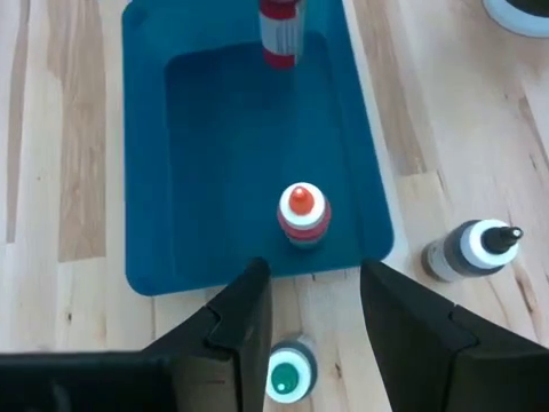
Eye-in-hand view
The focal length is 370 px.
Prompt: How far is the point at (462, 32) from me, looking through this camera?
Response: 34.9 centimetres

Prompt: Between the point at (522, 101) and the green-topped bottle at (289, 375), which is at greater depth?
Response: the point at (522, 101)

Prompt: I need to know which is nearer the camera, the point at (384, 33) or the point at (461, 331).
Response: the point at (461, 331)

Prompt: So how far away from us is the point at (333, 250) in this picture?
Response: 31.0 centimetres

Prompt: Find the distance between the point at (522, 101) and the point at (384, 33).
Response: 14.0 centimetres

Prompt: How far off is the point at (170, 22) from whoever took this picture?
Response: 34.2 centimetres

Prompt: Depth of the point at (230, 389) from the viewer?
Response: 5.5 centimetres

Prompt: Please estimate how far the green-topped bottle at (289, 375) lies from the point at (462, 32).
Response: 34.5 centimetres

